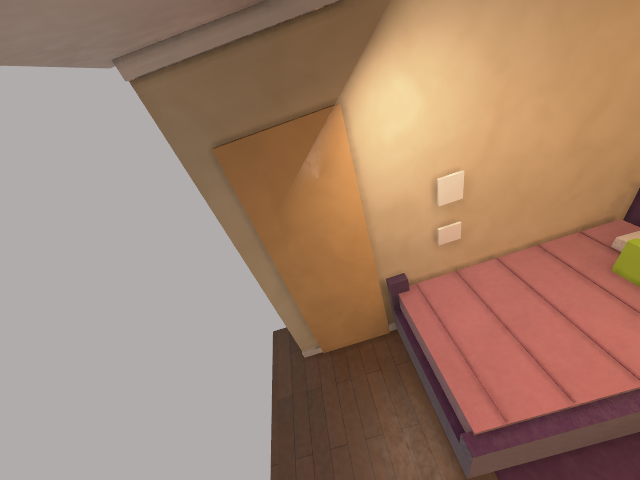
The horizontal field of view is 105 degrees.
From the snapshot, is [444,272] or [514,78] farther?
[444,272]

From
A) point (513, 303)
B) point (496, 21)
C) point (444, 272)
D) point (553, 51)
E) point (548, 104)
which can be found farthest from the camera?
point (444, 272)

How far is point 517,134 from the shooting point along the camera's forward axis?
4.964 feet

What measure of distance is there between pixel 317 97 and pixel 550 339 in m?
1.966

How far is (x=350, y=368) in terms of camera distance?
2283 millimetres

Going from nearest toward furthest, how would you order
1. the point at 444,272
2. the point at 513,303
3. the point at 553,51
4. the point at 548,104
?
the point at 553,51, the point at 548,104, the point at 513,303, the point at 444,272

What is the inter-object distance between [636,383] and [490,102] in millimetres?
1641

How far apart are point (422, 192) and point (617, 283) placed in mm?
1436

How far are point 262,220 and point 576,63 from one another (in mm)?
1957

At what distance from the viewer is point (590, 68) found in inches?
53.47

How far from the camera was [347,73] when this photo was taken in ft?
3.965

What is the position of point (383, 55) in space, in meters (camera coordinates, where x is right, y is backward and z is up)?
(0.308, -1.188, 0.894)

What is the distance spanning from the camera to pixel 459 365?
5.026 feet

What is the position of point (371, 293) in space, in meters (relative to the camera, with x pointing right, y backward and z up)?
(0.435, -2.073, -0.452)

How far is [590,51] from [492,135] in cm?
57.1

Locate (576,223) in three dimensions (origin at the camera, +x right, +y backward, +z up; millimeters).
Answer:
(2113, -2020, 136)

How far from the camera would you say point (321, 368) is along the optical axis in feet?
7.746

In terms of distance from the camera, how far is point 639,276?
1564 mm

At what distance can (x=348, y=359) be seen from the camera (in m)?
2.354

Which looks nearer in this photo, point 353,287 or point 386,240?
point 386,240

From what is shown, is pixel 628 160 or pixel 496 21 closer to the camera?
pixel 496 21

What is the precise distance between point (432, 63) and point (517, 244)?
165.2 centimetres

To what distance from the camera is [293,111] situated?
1268 mm
